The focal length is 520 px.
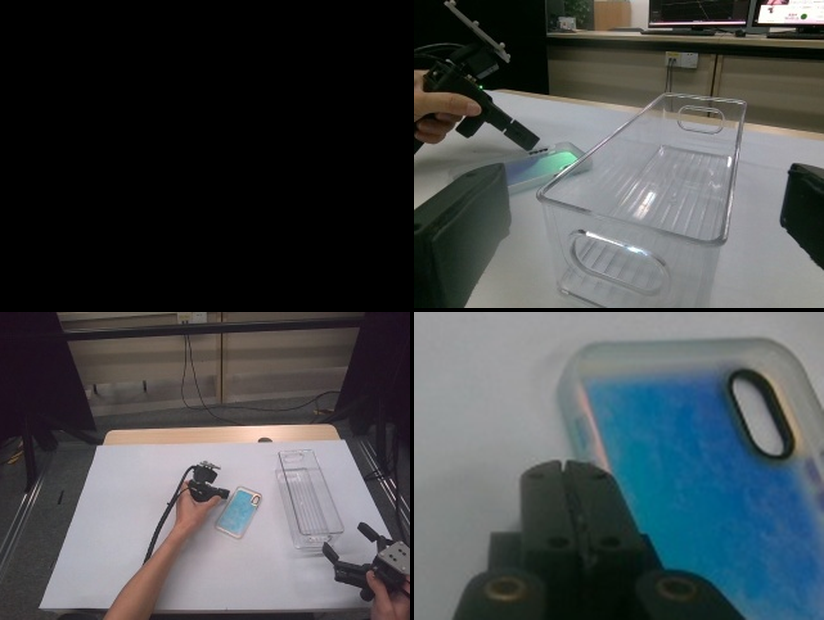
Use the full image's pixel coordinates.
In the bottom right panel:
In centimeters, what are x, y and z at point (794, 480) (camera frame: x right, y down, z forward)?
(4.7, 0.4, 15.6)

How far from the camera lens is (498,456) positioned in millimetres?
118

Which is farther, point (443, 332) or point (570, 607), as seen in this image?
point (443, 332)

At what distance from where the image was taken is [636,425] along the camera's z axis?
0.459ft

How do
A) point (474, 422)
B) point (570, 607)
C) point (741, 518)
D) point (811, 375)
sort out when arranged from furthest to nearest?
point (811, 375) → point (741, 518) → point (474, 422) → point (570, 607)

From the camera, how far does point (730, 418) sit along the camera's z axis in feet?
0.512

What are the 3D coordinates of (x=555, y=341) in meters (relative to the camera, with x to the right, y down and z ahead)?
(-0.018, -0.034, 0.140)

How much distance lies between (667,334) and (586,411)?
0.139 feet

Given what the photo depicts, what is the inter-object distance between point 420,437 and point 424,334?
29 mm

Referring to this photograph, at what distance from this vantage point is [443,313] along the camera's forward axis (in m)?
0.128

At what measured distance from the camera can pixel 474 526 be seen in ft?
0.354

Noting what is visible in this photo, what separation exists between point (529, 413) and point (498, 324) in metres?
0.027

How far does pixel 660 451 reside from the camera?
0.139 meters

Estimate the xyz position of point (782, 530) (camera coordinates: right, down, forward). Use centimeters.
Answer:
(4.1, 1.7, 14.6)

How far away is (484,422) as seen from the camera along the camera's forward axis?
12.0 cm

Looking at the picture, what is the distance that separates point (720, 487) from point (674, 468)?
0.53 inches

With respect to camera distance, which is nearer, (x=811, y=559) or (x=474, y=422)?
(x=474, y=422)

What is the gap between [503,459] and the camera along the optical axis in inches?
4.64

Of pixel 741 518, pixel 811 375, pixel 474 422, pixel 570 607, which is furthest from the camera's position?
pixel 811 375

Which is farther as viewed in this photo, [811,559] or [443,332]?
[811,559]

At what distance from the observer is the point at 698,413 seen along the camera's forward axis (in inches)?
5.95

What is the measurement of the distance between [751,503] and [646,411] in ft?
0.120
